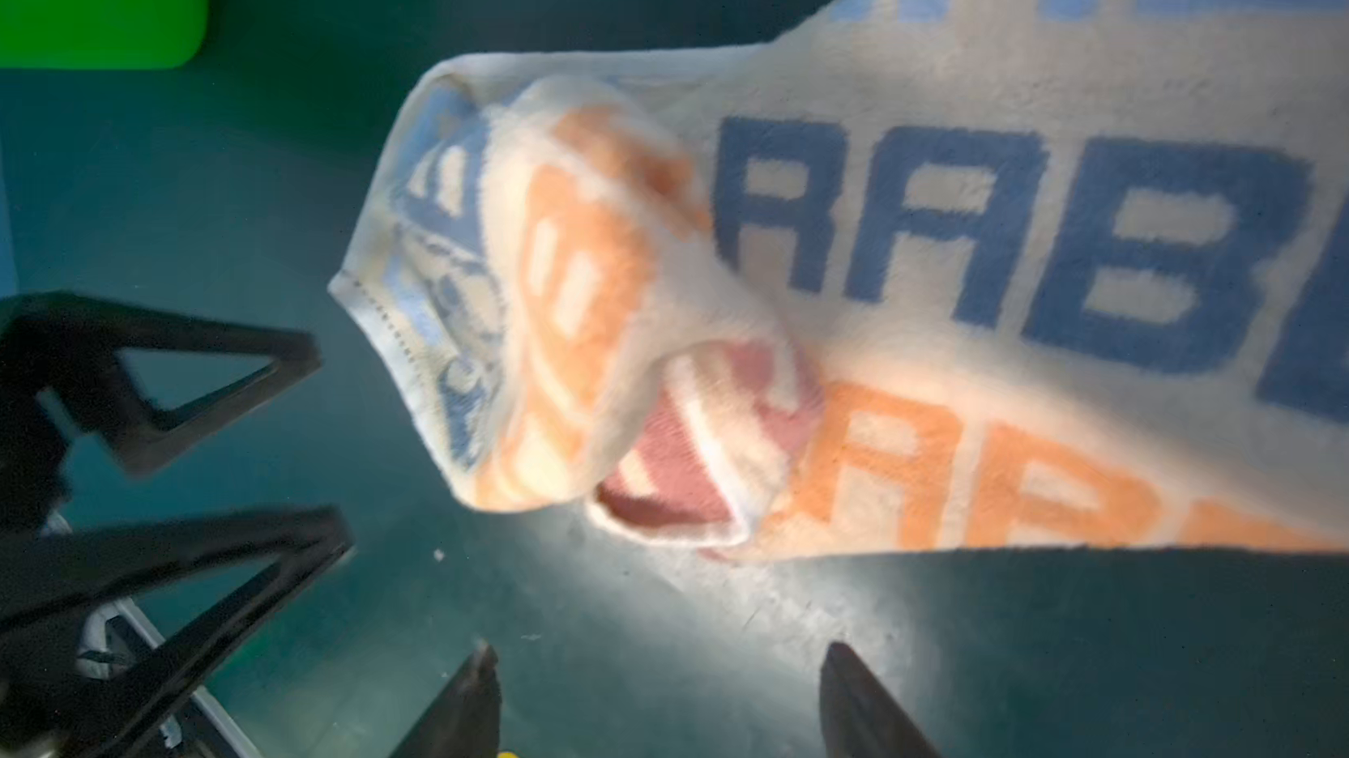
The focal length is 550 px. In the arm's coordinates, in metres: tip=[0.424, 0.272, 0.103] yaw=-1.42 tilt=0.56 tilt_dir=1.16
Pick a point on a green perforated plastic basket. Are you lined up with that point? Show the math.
Green perforated plastic basket: at (63, 18)
Where the gripper would land: (742, 539)
Offset right in the picture ≈ -0.277 m
Offset up in the picture ≈ 0.157 m
Picture right, in the arm's axes = (cos(yaw), sin(yaw)) = (cos(-1.42), sin(-1.42)) = (0.150, -0.989)
Picture up, in the arm's axes = (-sin(yaw), cos(yaw)) = (0.989, 0.150)
Move = offset right × picture right + offset up × picture up = -0.277 × (0.150, -0.989) + 0.157 × (0.989, 0.150) = (0.114, 0.298) m
New position = tip + move = (0.424, 0.272) + (0.114, 0.298) = (0.538, 0.570) m
Length of the move = √(0.114² + 0.298²) = 0.319 m
Lined up (within 0.02 m)? 0.319 ≥ 0.02, so no
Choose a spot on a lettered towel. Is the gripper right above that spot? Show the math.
Lettered towel: at (976, 268)
Where the gripper would land: (742, 539)
Offset right in the picture ≈ 0.048 m
Offset up in the picture ≈ 0.065 m
Picture right, in the arm's axes = (cos(yaw), sin(yaw)) = (cos(-1.42), sin(-1.42)) = (0.150, -0.989)
Picture up, in the arm's axes = (-sin(yaw), cos(yaw)) = (0.989, 0.150)
Move = offset right × picture right + offset up × picture up = 0.048 × (0.150, -0.989) + 0.065 × (0.989, 0.150) = (0.071, -0.038) m
New position = tip + move = (0.424, 0.272) + (0.071, -0.038) = (0.495, 0.234) m
Length of the move = √(0.071² + (-0.038)²) = 0.081 m
Lined up (within 0.02 m)? 0.081 ≥ 0.02, so no
